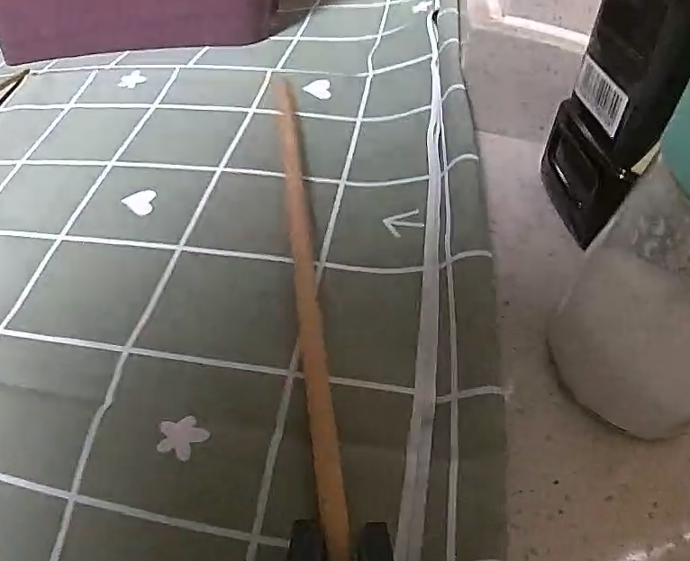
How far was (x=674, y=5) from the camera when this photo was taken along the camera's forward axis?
0.133 metres

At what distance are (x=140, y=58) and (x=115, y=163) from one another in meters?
0.111

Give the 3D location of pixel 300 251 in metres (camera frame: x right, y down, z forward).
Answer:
(-0.015, -0.010, 0.186)

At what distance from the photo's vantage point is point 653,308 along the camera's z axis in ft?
0.417

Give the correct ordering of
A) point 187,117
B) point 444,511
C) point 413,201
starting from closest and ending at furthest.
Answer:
1. point 444,511
2. point 413,201
3. point 187,117

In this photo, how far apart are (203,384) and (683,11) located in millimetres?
182

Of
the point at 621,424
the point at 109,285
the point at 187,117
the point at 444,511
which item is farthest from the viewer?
the point at 187,117

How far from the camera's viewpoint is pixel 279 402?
0.478 feet

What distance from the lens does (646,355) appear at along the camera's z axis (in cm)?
13.3

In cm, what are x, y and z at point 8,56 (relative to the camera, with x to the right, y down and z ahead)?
(-21.8, -16.2, 30.0)

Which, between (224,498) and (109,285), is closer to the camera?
(224,498)

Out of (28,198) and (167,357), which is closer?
(167,357)

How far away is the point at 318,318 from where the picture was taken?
16.6cm

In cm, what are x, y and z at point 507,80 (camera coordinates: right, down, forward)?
(7.3, -9.5, 23.8)

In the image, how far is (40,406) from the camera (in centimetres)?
14.1

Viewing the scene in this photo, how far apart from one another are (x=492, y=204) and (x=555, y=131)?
44 millimetres

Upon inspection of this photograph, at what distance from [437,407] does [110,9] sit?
0.967 feet

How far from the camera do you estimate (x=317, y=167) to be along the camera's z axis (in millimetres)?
223

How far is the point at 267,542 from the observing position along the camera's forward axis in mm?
119

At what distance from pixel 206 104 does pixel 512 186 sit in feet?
0.482

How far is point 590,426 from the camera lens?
153 mm

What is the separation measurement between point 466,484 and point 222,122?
0.192 m

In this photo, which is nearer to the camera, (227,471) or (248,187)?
(227,471)
